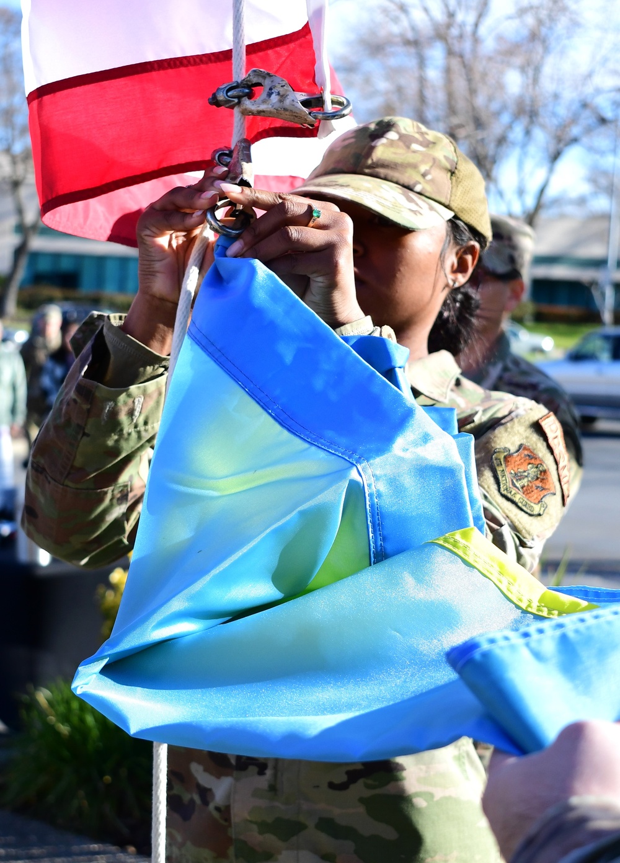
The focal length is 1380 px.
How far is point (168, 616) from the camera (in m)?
1.164
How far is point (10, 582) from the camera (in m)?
2.890
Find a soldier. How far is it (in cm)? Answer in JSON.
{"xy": [494, 340], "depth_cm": 267.9}
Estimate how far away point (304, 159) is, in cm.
167.3
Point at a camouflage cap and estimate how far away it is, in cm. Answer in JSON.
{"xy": [402, 175], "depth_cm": 152.3}
